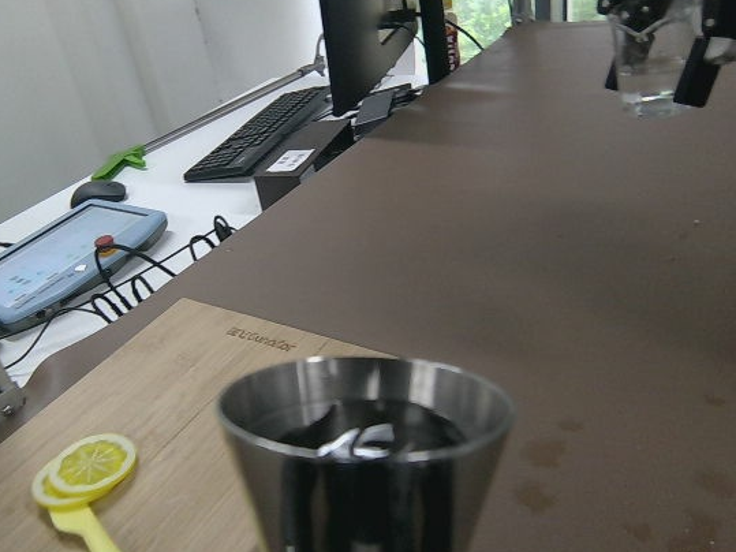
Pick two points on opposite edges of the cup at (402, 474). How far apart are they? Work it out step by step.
Actual size: about 3.8 cm
Edge pixels: (241, 474), (492, 474)
Size in the image = 492 - 241 = 251 px
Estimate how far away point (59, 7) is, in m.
2.487
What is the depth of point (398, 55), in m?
1.129
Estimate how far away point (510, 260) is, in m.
0.578
